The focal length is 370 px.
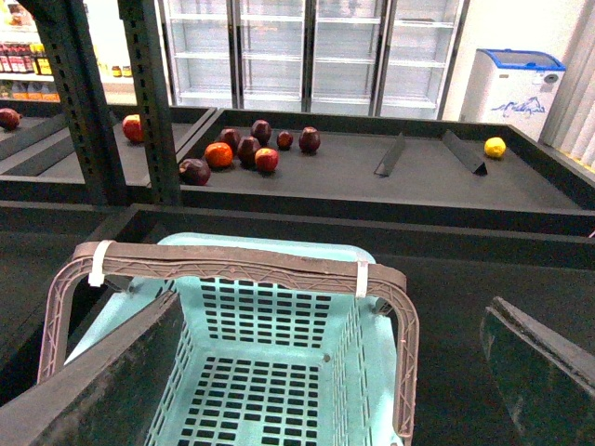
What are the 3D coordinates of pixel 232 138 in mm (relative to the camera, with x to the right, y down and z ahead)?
(-236, -324, 1366)

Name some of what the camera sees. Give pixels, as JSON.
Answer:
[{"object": "white ties", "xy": [362, 278]}]

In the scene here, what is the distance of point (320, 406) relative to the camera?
50.8cm

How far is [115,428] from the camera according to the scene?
72 mm

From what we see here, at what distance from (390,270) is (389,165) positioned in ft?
3.483

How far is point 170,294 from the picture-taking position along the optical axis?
98 millimetres

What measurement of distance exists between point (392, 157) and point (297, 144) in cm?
39.1

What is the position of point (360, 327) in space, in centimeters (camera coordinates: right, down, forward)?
(7.8, 12.4, 45.5)

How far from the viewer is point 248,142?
1285 millimetres

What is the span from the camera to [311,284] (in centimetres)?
26.8

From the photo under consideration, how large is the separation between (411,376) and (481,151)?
4.580 ft

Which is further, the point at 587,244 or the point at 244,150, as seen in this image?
the point at 244,150

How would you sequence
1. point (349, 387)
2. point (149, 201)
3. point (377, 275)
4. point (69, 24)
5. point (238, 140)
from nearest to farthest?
point (377, 275) < point (349, 387) < point (69, 24) < point (149, 201) < point (238, 140)

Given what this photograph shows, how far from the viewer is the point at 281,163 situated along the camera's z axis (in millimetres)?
1312

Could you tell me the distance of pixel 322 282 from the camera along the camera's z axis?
0.267m

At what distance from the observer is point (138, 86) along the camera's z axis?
0.696 meters

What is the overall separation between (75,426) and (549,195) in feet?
4.401

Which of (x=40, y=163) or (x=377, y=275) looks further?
(x=40, y=163)
